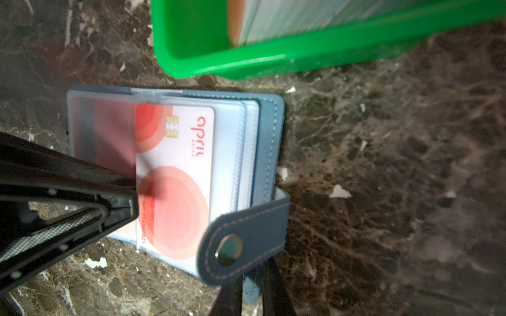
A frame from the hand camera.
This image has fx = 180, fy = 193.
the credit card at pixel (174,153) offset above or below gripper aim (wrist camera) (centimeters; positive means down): -4.7
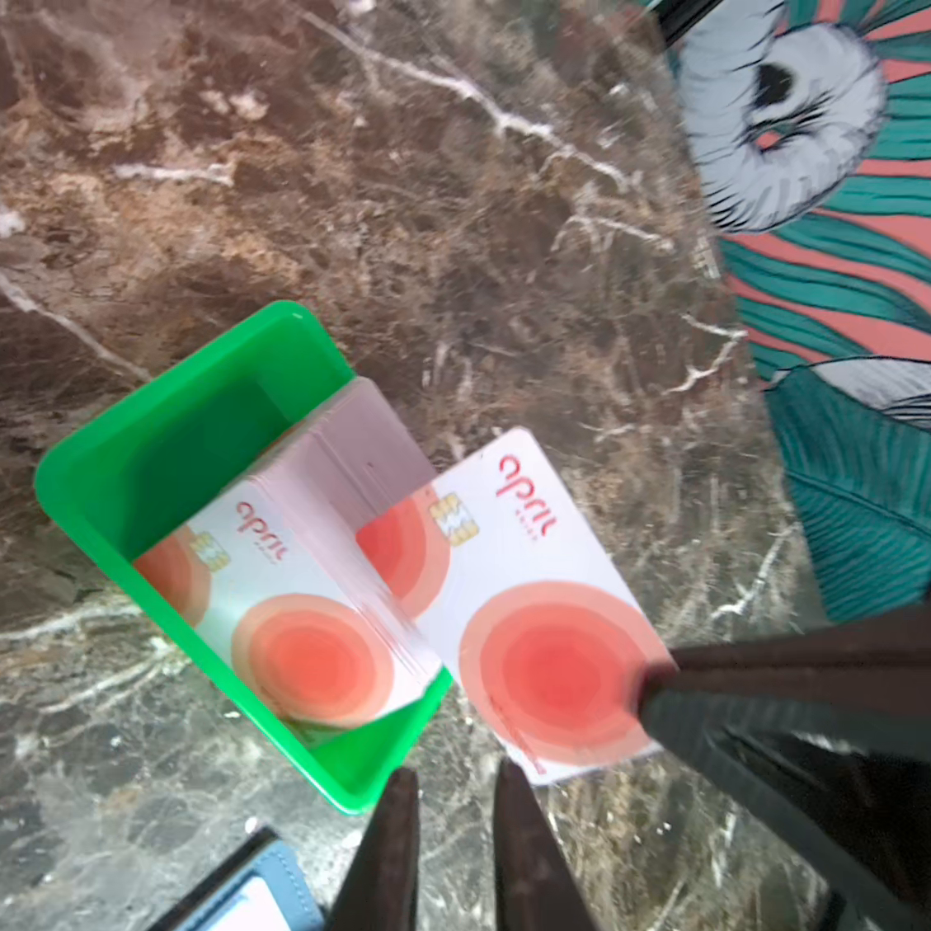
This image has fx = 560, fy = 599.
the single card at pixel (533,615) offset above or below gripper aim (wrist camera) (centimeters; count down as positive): -0.8
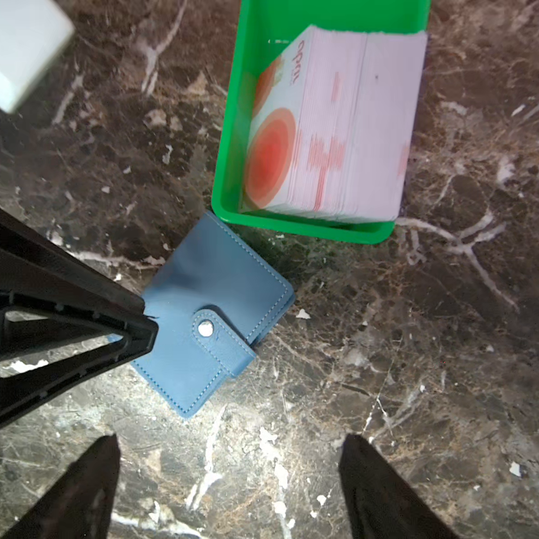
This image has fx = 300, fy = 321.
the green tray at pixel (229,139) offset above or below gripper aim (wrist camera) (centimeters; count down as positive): -7.7
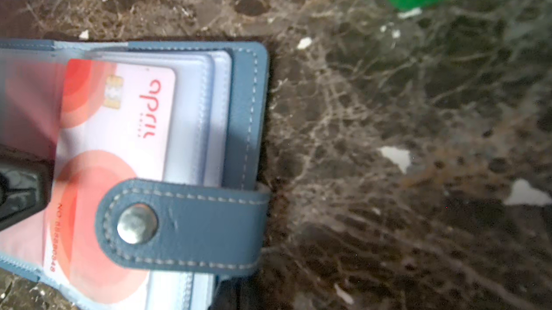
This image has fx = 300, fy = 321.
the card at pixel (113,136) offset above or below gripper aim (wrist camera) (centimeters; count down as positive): -3.5
